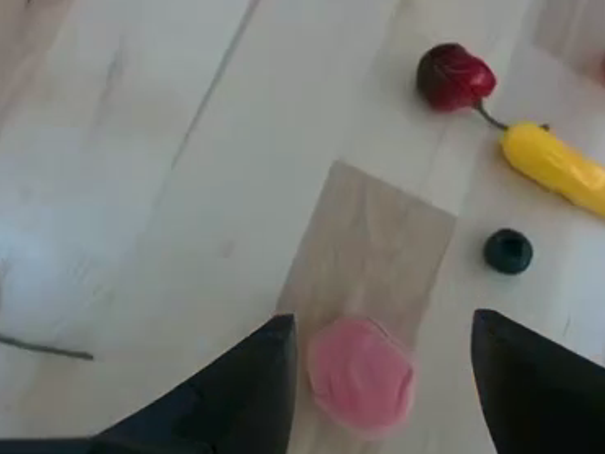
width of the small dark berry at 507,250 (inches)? ~0.6 in
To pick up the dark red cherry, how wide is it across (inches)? ~1.0 in
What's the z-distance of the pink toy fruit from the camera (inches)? ~5.9 in
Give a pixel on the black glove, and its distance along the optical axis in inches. No black glove in this image
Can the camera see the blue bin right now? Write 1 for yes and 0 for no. 0
